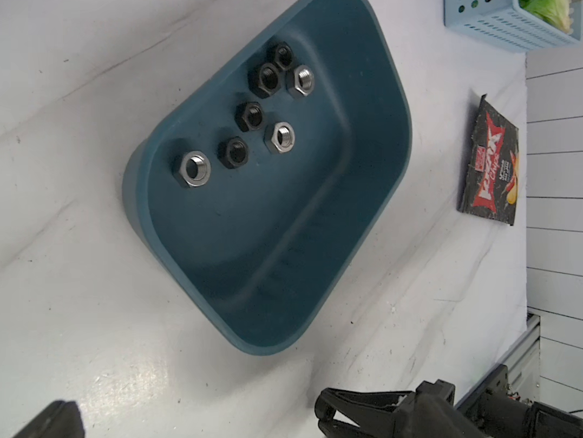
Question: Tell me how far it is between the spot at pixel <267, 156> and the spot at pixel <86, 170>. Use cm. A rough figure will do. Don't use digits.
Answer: Fifteen centimetres

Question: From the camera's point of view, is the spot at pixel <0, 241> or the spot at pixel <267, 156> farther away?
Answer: The spot at pixel <267, 156>

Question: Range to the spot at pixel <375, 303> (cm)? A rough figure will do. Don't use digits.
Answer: Forty-three centimetres

